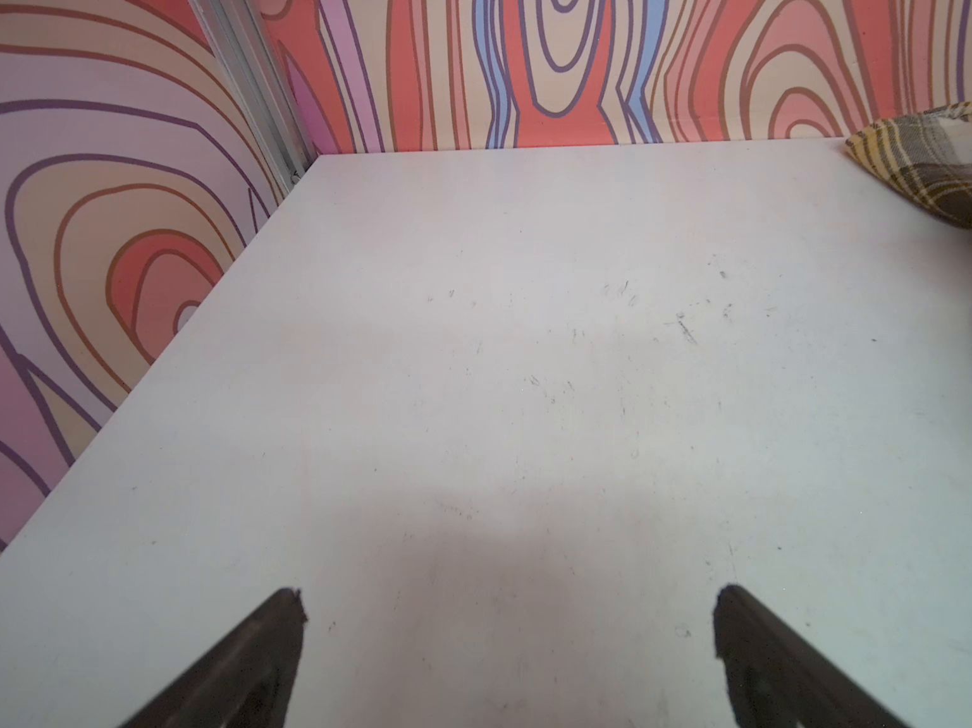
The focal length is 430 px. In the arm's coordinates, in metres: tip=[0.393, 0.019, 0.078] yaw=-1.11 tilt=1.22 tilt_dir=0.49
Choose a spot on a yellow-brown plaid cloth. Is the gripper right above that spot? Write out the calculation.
Yellow-brown plaid cloth: at (969, 159)
Spot straight below the gripper: (517, 679)
Error right in the picture ≈ 0.298 m
Error up in the picture ≈ 0.246 m
Picture right, in the arm's axes = (cos(yaw), sin(yaw)) = (cos(-1.11), sin(-1.11)) = (0.445, -0.896)
Picture up, in the arm's axes = (-sin(yaw), cos(yaw)) = (0.896, 0.445)
Move = error right · picture right + error up · picture up = 0.298 · (0.445, -0.896) + 0.246 · (0.896, 0.445) = (0.353, -0.158) m
New position = tip + move = (0.393, 0.019) + (0.353, -0.158) = (0.746, -0.139) m
Length of the move = √(0.353² + (-0.158)²) = 0.387 m
Lined up (within 0.02 m)? 0.387 ≥ 0.02, so no
